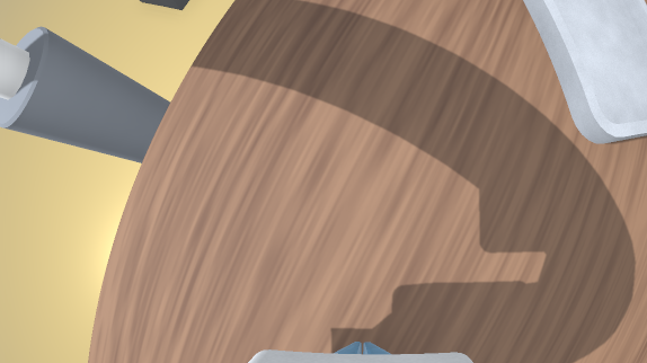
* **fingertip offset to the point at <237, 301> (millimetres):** 63 left, then 23 up, then 5 forward
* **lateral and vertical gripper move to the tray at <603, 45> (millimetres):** 151 right, then 173 up
